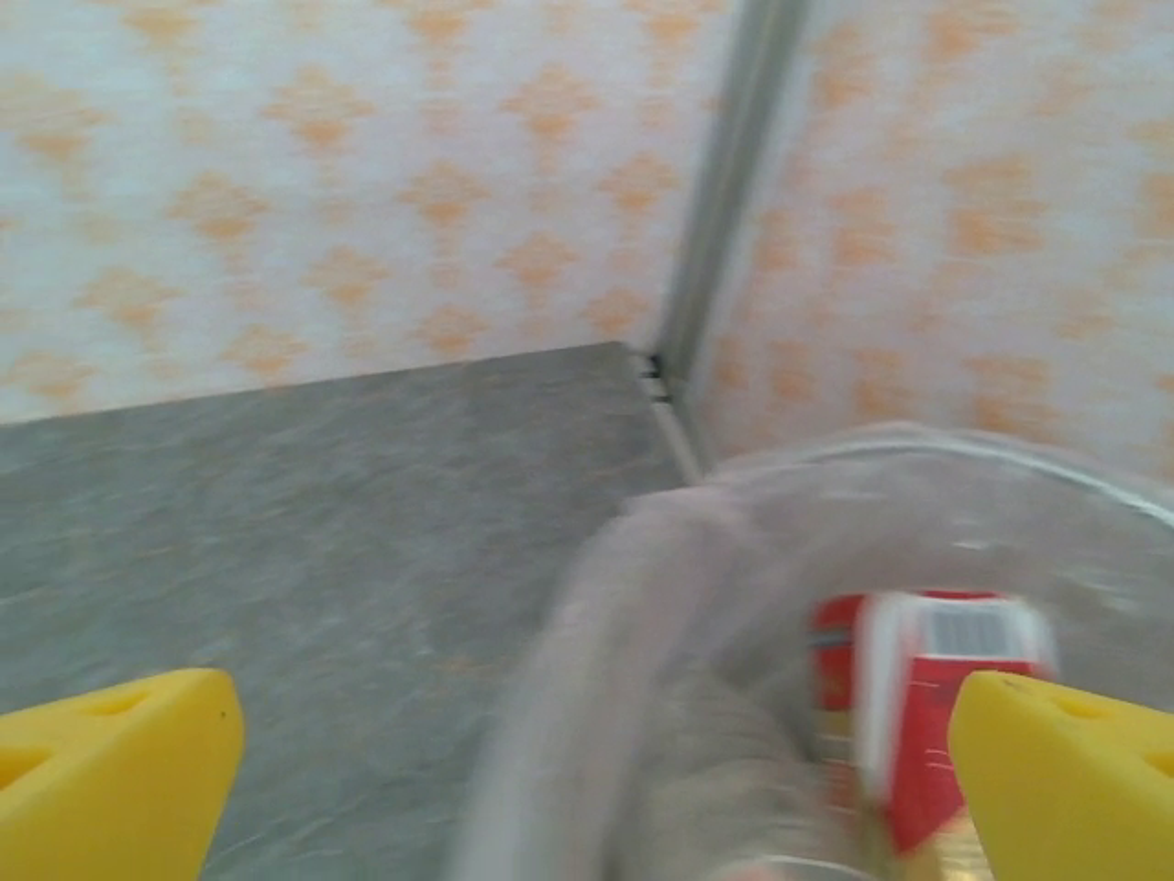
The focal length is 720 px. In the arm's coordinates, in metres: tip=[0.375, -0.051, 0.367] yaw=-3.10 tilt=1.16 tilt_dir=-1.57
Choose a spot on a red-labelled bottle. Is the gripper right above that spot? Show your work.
Red-labelled bottle: at (918, 707)
Going straight down, the gripper lands at: (557, 842)
Error right in the image ≈ 0.106 m
Error up in the image ≈ 0.041 m
Image right, in the arm's axes = (cos(yaw), sin(yaw)) = (cos(-3.10), sin(-3.10)) = (-0.999, -0.042)
Image up, in the arm's axes = (-sin(yaw), cos(yaw)) = (0.042, -0.999)
Move = error right · image right + error up · image up = 0.106 · (-0.999, -0.042) + 0.041 · (0.042, -0.999) = (-0.104, -0.045) m
Goal = tip + move = (0.375, -0.051) + (-0.104, -0.045) = (0.271, -0.096) m
Length of the move = √((-0.104)² + (-0.045)²) = 0.113 m
Lined up (within 0.02 m)? 0.113 ≥ 0.02, so no
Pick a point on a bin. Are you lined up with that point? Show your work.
Bin: at (606, 588)
Going straight down, the gripper lands at: (557, 842)
Error right in the image ≈ 0.010 m
Error up in the image ≈ 0.057 m
Image right, in the arm's axes = (cos(yaw), sin(yaw)) = (cos(-3.10), sin(-3.10)) = (-0.999, -0.042)
Image up, in the arm's axes = (-sin(yaw), cos(yaw)) = (0.042, -0.999)
Move = error right · image right + error up · image up = 0.010 · (-0.999, -0.042) + 0.057 · (0.042, -0.999) = (-0.008, -0.057) m
Goal = tip + move = (0.375, -0.051) + (-0.008, -0.057) = (0.367, -0.108) m
Length of the move = √((-0.008)² + (-0.057)²) = 0.058 m
Lined up (within 0.02 m)? 0.058 ≥ 0.02, so no
